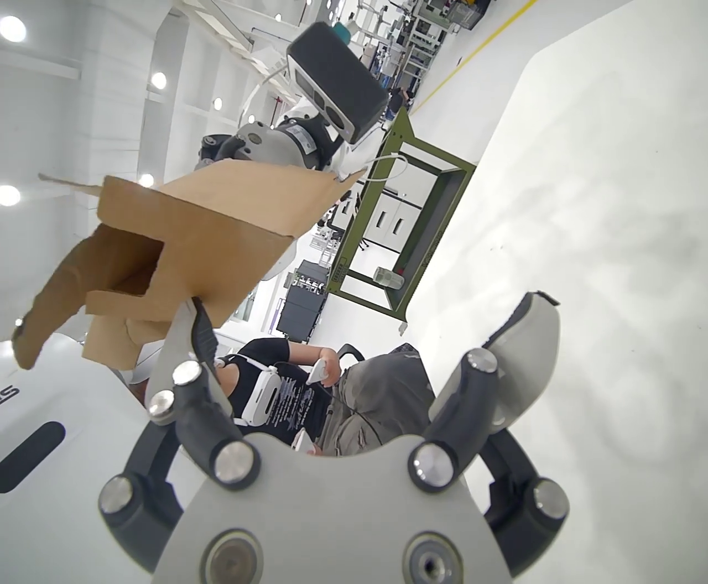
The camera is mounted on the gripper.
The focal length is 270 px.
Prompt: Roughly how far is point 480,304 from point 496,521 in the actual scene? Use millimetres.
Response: Close to 377 mm.

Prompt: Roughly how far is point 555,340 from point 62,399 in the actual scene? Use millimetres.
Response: Close to 403 mm.

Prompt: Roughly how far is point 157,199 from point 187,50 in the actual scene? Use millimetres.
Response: Close to 5340 mm.

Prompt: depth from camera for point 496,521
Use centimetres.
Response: The camera is 6.4 cm from point 496,521.

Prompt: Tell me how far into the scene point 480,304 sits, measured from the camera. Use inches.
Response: Point 480,304 sits about 15.7 in away.

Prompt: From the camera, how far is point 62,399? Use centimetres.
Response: It's 25.1 cm away.

